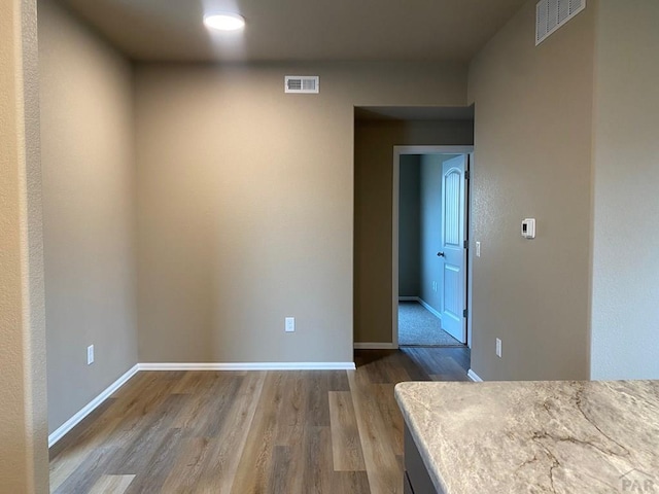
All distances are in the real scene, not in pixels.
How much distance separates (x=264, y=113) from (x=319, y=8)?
1104mm

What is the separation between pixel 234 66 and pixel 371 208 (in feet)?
5.89

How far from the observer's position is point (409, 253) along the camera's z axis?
22.6ft

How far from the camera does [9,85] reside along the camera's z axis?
1104 mm

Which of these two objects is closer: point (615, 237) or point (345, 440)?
point (615, 237)

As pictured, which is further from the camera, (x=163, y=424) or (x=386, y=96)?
(x=386, y=96)

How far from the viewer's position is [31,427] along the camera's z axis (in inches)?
45.5

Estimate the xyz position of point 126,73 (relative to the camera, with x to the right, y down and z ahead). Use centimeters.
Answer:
(-165, -141, 333)

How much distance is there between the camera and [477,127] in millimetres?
3307

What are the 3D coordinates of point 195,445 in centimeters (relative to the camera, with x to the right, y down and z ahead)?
(-77, 113, 235)

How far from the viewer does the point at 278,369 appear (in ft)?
11.7

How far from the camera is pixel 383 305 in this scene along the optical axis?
13.7 ft

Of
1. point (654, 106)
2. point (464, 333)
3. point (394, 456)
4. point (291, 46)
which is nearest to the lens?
point (654, 106)

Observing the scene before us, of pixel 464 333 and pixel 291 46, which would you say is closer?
pixel 291 46

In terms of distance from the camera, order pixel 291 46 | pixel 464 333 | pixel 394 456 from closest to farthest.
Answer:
pixel 394 456 → pixel 291 46 → pixel 464 333

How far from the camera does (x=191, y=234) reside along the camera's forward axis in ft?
11.6

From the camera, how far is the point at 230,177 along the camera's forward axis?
350cm

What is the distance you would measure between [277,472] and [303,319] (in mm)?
1580

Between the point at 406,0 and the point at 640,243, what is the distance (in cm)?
185

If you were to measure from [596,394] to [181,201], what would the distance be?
324 centimetres

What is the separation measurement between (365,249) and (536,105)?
2.14 metres

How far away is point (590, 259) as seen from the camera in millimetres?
1896

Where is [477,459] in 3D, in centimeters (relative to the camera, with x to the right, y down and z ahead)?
(27, 39, 76)
